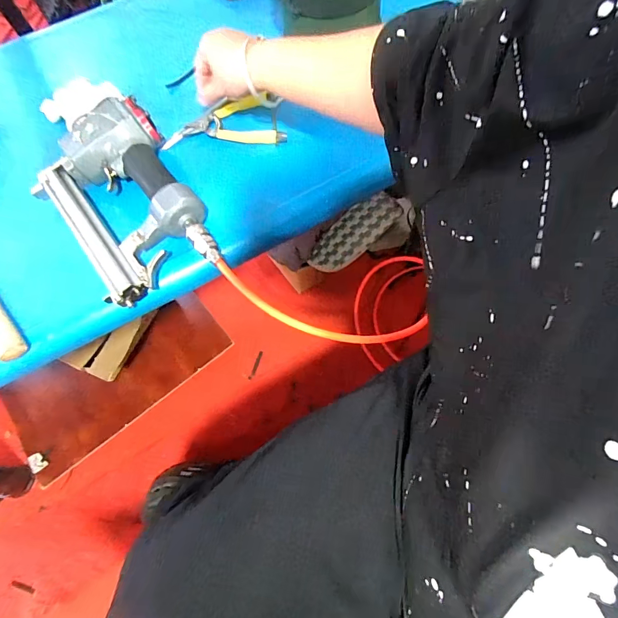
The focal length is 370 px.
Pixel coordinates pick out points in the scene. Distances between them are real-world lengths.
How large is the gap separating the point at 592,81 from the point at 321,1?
45.4cm

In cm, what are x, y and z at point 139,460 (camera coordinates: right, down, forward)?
(-37.1, 33.1, 81.8)

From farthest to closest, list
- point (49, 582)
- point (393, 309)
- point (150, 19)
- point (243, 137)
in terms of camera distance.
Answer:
1. point (393, 309)
2. point (49, 582)
3. point (150, 19)
4. point (243, 137)

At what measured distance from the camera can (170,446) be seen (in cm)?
82.7

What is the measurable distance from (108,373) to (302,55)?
0.61 meters

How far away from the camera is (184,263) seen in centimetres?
43.1

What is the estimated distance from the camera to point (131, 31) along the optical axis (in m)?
0.66

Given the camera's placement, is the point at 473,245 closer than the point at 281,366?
Yes

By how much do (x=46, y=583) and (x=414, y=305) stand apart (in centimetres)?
101.4

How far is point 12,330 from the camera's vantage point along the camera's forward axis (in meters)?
0.38

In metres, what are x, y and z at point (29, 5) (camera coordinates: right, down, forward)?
(-1.398, -1.519, 1.873)

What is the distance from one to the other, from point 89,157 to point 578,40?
1.603 feet

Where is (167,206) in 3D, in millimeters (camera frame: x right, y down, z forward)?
(-151, -110, 402)

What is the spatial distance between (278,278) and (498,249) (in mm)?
816

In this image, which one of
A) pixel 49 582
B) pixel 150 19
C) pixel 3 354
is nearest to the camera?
pixel 3 354

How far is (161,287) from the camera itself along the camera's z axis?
0.43m

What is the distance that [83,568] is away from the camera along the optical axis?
2.417 feet

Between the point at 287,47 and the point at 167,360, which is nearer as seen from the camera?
the point at 287,47

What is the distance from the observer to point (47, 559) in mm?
755

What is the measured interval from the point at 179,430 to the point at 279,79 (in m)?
0.73

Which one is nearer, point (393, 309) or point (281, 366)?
point (281, 366)

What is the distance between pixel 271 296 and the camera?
1.00m

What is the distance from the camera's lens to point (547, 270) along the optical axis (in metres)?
0.17
